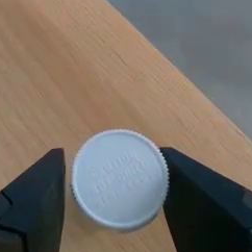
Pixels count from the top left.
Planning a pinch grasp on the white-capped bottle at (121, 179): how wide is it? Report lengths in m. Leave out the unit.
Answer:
0.024
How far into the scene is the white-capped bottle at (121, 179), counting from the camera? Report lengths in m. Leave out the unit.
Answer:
0.085
